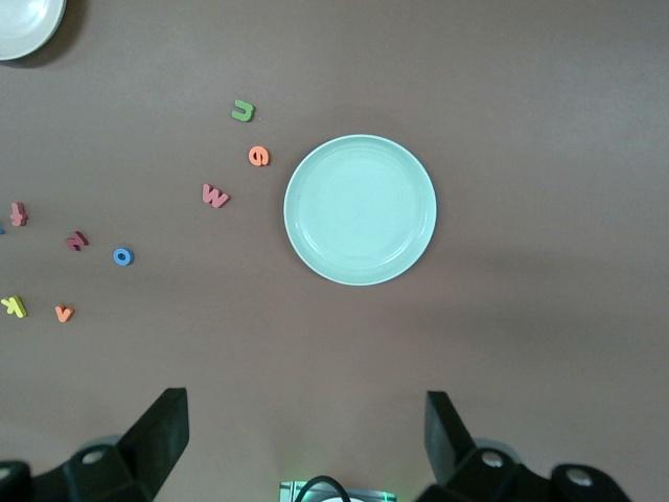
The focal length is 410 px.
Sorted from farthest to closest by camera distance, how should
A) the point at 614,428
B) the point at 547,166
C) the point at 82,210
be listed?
the point at 614,428 > the point at 82,210 > the point at 547,166

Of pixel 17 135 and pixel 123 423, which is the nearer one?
pixel 17 135

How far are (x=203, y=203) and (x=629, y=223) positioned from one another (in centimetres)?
58.0

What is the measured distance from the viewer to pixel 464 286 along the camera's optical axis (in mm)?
571

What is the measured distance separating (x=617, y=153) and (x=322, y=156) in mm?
381

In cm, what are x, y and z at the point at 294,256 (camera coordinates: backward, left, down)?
(-57.3, 6.1, 0.6)

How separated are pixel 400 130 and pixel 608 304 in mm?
385

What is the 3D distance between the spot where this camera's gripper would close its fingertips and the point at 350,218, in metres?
0.402

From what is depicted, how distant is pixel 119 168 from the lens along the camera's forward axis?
1.811 ft

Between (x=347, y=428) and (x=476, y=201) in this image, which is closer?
(x=476, y=201)

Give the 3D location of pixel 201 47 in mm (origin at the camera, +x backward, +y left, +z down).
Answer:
(-508, 172, -259)

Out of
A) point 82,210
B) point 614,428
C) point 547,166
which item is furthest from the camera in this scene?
point 614,428

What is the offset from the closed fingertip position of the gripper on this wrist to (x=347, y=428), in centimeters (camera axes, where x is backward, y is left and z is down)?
(-47.5, -2.7, 21.9)

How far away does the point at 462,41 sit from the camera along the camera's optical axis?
493mm

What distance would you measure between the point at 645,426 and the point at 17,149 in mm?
1000

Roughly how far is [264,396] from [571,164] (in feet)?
1.804

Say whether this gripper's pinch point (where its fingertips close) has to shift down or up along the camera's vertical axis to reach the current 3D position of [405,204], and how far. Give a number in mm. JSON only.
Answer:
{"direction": "up", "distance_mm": 124}

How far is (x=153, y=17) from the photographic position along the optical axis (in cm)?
50.2

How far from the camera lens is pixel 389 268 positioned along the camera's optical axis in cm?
55.8

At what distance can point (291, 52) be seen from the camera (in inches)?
19.88

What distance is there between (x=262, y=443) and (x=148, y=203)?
416 millimetres

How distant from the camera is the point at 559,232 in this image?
1.792 feet

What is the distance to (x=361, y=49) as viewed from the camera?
0.500 m

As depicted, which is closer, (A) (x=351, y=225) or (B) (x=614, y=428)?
(A) (x=351, y=225)

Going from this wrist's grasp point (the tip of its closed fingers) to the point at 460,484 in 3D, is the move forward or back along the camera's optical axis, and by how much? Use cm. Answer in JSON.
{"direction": "back", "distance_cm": 6.9}

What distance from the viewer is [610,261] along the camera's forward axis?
55.3 centimetres

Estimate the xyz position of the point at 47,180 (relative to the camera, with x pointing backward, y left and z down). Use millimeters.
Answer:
(-561, 405, -101)
